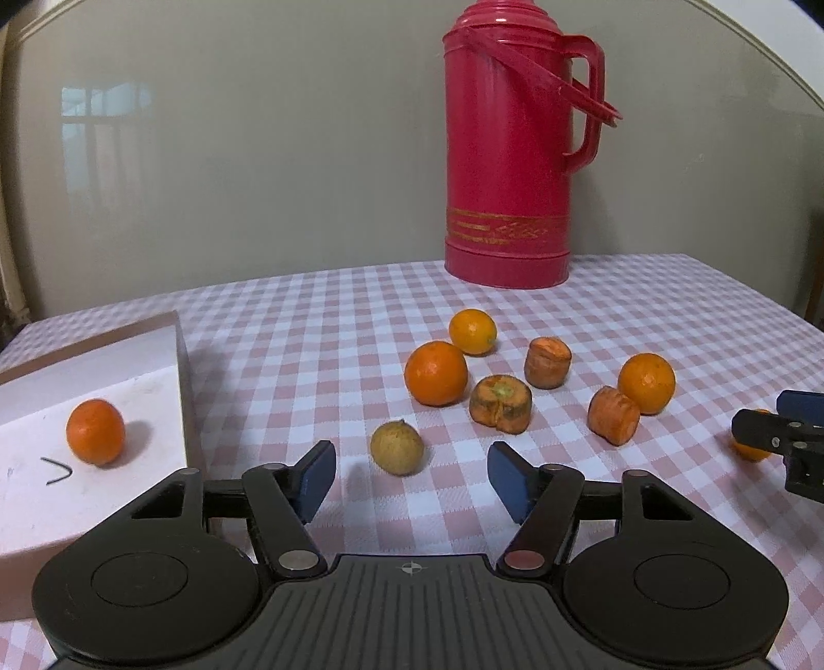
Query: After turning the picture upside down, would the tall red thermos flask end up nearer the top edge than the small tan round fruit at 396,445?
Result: No.
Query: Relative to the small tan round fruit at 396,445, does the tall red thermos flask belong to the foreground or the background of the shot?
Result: The background.
